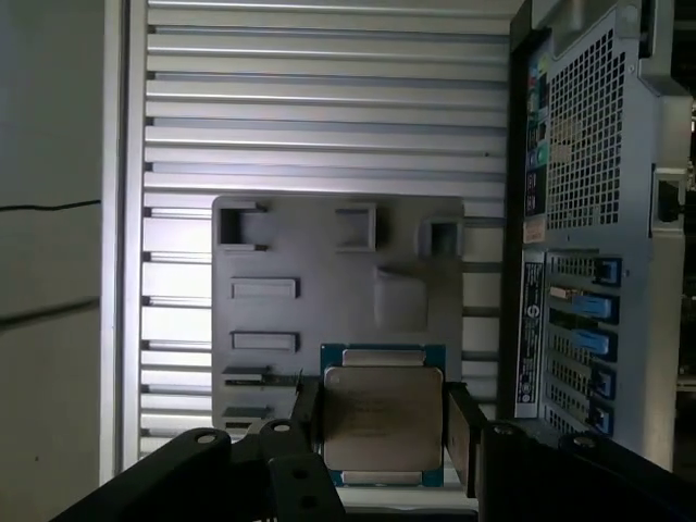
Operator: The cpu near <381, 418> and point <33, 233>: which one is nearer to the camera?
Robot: the cpu near <381, 418>
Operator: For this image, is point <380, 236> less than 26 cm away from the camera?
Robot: nope
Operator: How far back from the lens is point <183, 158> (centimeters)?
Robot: ~37.6 cm
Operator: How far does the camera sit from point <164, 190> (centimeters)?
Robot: ~37.8 cm
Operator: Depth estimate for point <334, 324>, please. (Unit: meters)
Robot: ~0.374 m
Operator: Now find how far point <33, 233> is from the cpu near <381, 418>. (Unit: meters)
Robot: ~1.413 m
